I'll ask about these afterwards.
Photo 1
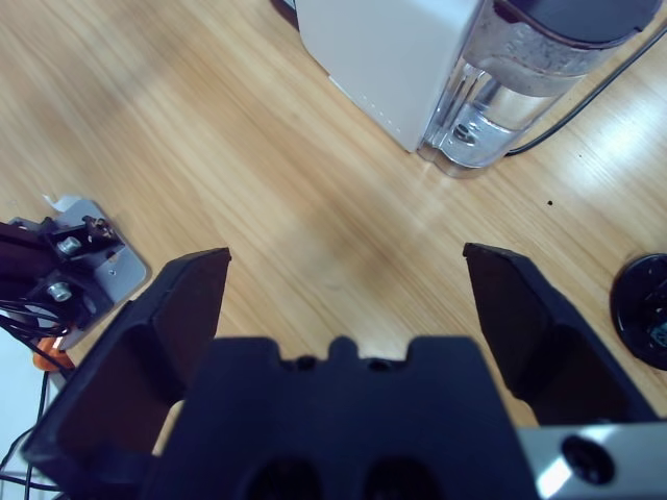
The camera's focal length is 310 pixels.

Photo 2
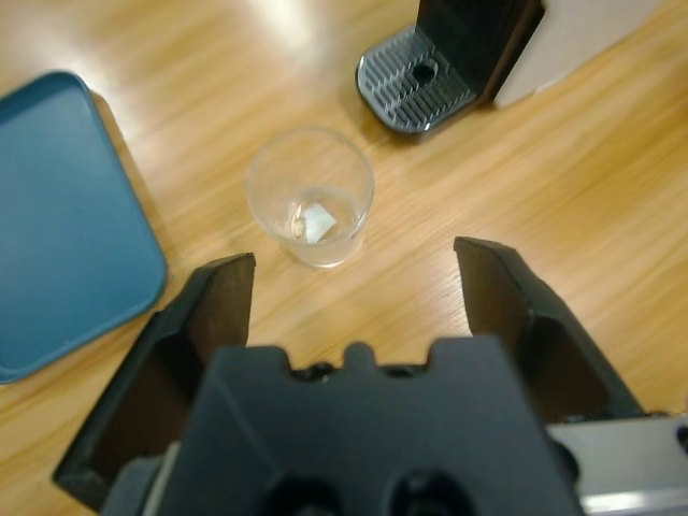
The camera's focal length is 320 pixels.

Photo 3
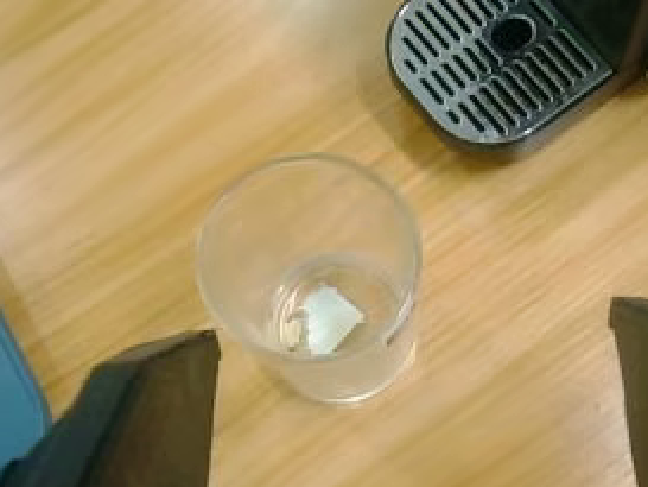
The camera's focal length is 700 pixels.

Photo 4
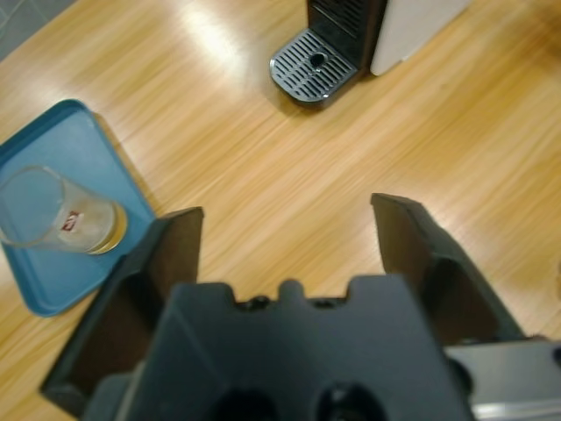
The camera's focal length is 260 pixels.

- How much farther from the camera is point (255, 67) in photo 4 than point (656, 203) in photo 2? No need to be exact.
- 6 centimetres.
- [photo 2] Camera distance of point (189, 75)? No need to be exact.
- 28 centimetres.
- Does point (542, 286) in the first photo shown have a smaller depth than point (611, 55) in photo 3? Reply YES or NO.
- YES.
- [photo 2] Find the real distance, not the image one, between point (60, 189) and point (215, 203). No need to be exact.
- 13 centimetres.
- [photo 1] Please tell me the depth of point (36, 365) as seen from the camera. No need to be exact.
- 26 centimetres.
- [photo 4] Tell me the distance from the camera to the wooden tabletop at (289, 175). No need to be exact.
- 29 centimetres.
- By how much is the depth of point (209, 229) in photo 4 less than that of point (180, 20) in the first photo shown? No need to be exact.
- 6 centimetres.
